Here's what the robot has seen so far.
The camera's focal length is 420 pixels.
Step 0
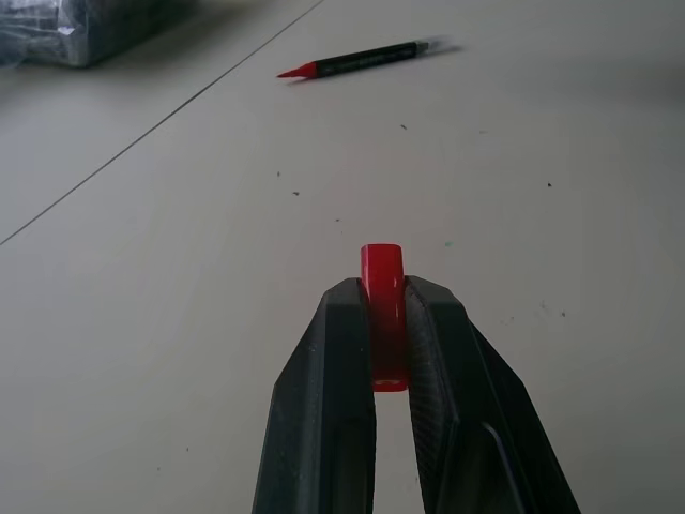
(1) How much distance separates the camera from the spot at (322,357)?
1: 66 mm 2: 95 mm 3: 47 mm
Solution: 1
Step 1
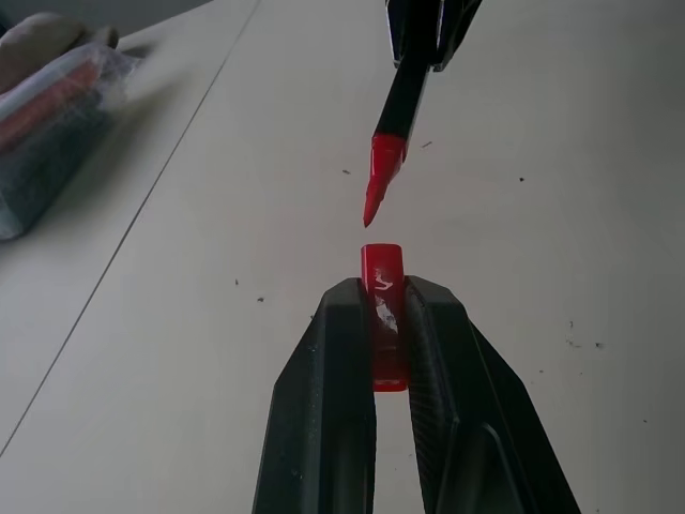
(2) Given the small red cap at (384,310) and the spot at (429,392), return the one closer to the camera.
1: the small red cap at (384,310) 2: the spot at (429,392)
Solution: 2
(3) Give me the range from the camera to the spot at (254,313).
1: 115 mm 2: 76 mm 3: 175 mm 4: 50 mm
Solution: 3
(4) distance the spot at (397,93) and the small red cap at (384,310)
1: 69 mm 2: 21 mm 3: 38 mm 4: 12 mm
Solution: 1
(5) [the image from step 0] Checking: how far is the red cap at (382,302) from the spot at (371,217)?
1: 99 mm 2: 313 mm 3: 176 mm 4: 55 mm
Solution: 1
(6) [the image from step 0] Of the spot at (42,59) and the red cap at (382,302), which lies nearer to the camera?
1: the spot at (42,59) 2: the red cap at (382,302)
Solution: 2
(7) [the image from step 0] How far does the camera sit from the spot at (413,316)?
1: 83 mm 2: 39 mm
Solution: 1
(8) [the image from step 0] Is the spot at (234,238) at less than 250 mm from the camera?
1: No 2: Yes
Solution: 2
